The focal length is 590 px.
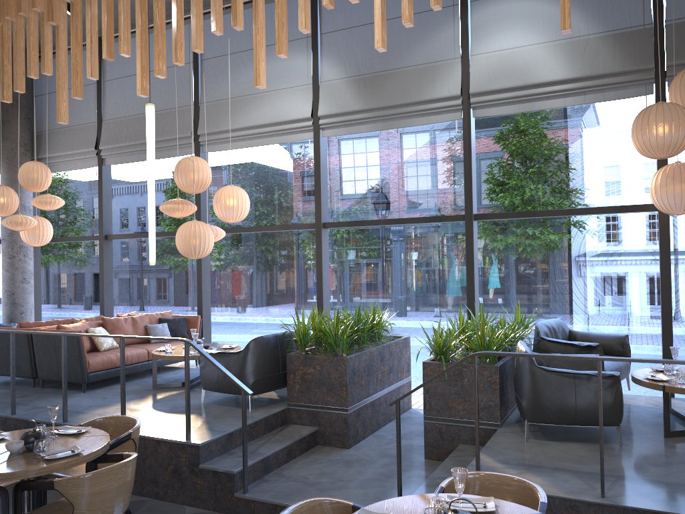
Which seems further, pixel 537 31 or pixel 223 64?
pixel 223 64

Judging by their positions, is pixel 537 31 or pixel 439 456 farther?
pixel 537 31

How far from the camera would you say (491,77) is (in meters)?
7.02

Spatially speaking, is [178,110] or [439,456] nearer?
[439,456]

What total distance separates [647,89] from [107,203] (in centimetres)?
813

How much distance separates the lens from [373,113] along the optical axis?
769 cm

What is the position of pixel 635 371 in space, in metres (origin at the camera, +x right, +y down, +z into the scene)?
(2.66, 1.04, 5.39)

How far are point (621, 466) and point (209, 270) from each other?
6486 millimetres

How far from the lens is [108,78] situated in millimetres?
9880

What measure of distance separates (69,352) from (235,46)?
484cm

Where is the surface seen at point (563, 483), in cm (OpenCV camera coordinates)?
(144, 147, 385)

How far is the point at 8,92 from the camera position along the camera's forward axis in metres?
6.76

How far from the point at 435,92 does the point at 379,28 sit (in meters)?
2.77

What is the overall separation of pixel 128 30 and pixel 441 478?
512cm

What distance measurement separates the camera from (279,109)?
8.33 meters

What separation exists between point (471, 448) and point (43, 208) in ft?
23.7

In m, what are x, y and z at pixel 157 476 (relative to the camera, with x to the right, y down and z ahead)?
(-1.59, 1.89, 5.11)

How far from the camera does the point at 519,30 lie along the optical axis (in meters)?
6.91

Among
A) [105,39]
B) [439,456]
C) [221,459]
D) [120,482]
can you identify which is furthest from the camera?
[105,39]

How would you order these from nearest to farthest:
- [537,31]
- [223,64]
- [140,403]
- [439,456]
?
[439,456] → [140,403] → [537,31] → [223,64]

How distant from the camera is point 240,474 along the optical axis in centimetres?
482

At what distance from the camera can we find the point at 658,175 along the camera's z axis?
537 cm

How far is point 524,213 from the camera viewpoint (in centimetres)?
691
